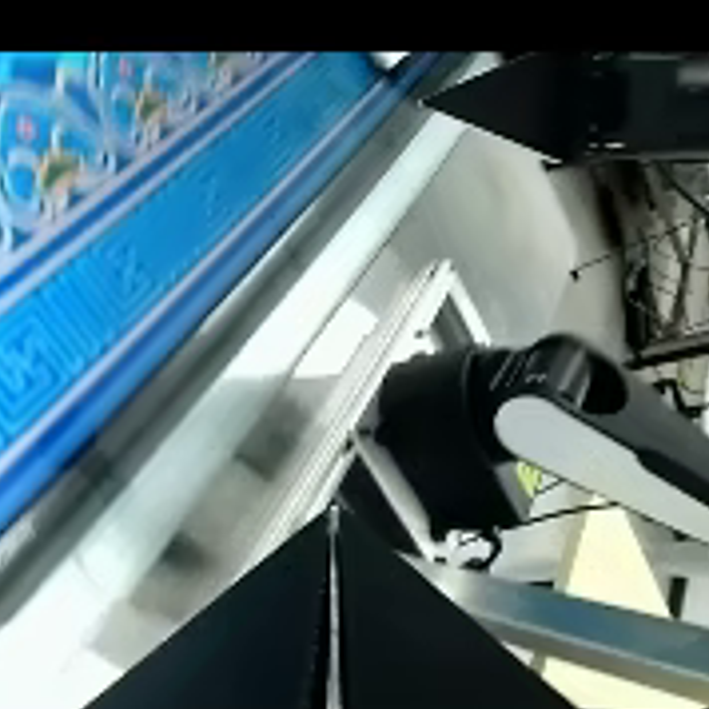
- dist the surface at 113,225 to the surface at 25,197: 62 mm
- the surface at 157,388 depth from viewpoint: 572 mm
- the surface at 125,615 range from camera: 500 mm
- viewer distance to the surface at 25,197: 526 mm
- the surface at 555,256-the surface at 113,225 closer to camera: the surface at 113,225
